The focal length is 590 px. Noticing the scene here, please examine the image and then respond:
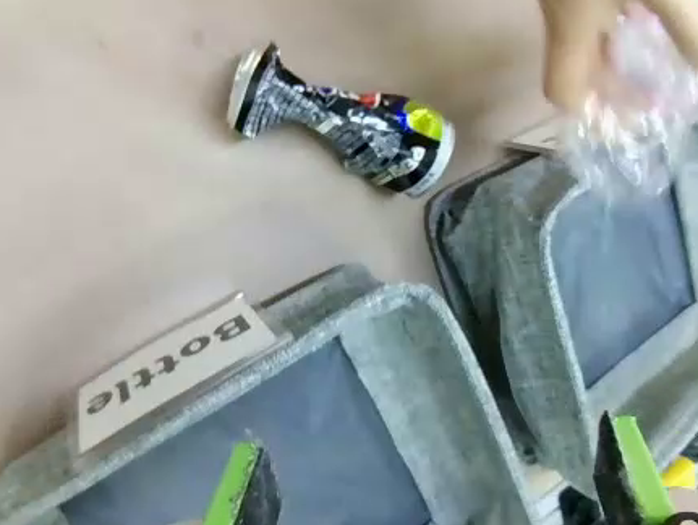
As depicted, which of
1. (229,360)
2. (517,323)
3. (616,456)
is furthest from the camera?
(517,323)

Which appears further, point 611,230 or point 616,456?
point 611,230

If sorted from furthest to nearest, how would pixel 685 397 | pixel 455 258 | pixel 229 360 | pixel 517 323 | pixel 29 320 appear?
pixel 685 397
pixel 455 258
pixel 517 323
pixel 29 320
pixel 229 360

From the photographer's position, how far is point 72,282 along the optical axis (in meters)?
0.310

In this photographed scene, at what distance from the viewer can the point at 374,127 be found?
321mm

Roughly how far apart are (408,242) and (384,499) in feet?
0.580

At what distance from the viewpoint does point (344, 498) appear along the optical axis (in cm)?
36.9

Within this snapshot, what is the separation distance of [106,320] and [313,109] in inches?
6.56

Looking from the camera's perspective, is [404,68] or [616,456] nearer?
[616,456]

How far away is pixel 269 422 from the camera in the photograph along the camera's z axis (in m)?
0.348

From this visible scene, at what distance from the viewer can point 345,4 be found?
36.7cm

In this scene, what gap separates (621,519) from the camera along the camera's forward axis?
4.12 inches

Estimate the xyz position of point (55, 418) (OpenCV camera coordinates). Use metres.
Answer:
(-0.172, 0.091, 0.307)

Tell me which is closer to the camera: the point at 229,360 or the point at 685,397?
the point at 229,360

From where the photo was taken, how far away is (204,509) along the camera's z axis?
13.09 inches

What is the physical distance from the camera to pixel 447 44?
0.397 metres

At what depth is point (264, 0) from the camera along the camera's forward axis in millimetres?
347

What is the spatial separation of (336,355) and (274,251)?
0.075 metres

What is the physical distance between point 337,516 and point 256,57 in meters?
0.292

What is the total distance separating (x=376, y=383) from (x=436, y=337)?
0.197 ft

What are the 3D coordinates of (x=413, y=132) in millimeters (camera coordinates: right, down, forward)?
(37, -74, 328)

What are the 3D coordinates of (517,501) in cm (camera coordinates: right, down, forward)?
(10.8, 15.0, 34.2)
